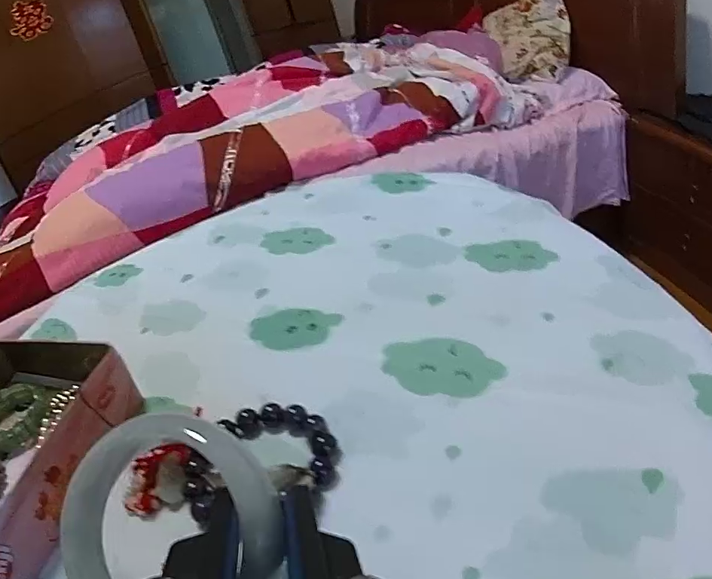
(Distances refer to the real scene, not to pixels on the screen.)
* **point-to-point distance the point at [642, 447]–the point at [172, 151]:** 98.7 cm
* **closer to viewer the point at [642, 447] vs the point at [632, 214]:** the point at [642, 447]
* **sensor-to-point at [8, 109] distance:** 236.4 cm
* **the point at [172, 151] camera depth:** 92.9 cm
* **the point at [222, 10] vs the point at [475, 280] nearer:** the point at [475, 280]
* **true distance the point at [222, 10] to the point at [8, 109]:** 179.7 cm
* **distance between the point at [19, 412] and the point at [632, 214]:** 156.7 cm
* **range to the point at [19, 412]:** 27.8 cm
